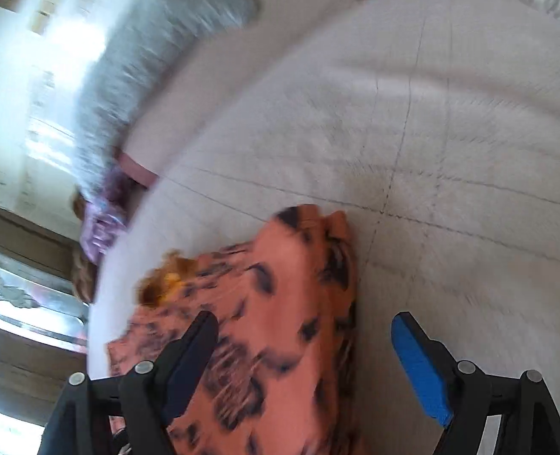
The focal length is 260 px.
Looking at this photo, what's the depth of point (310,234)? 15.7cm
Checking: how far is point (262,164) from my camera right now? 26.7cm
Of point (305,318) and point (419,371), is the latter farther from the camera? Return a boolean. False
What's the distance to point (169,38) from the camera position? 34.0cm
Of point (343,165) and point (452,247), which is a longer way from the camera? Point (343,165)
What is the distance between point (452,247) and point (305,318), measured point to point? 8.6cm
